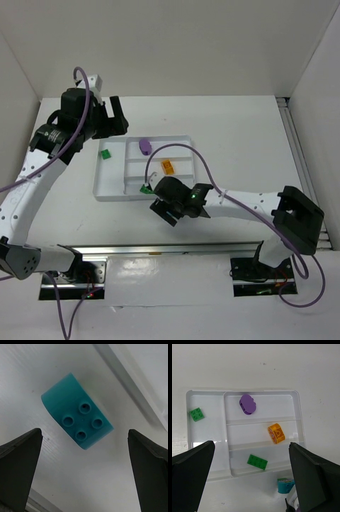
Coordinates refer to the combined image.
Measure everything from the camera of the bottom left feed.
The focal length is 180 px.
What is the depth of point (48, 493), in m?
0.227
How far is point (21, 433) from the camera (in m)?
0.194
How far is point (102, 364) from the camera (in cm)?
18.4
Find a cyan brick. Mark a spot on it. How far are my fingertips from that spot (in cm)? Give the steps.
Where the fingertips would meet: at (83, 433), depth ≈ 14.9 cm
Cyan brick: at (77, 418), depth ≈ 13.7 cm
Forward = object depth - fingertip depth = 13.7 - 14.9 = -1.2 cm
Right of the fingertips ≈ -0.4 cm
Down from the fingertips ≈ -1.3 cm
Distance = sqrt(forward^2 + right^2 + down^2) = sqrt((-1.2)^2 + (-0.4)^2 + (-1.3)^2) = 1.8 cm
